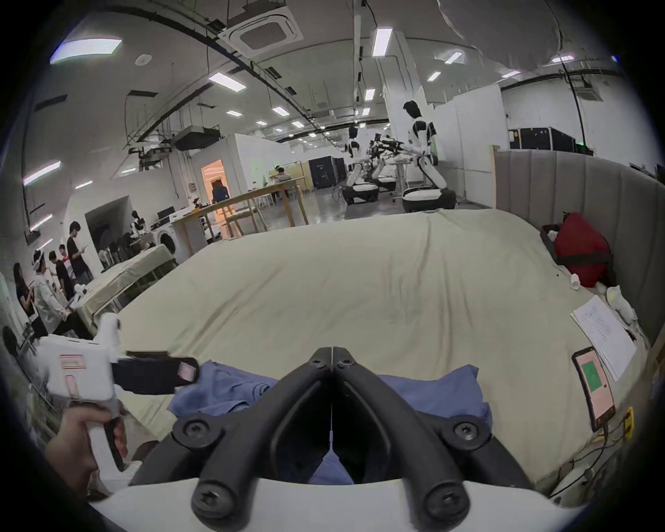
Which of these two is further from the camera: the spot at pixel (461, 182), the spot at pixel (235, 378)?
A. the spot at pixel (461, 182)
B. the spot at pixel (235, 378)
A.

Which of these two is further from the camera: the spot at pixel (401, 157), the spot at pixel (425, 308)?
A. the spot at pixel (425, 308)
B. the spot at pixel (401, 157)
B.

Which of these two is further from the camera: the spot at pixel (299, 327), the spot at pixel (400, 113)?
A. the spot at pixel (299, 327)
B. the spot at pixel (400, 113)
B.

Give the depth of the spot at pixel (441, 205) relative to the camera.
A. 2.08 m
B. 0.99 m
A.

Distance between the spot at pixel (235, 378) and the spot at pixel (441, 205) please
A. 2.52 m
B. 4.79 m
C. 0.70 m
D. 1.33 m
A.

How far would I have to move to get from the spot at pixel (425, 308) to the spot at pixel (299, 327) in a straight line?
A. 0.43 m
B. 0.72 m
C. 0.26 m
C.

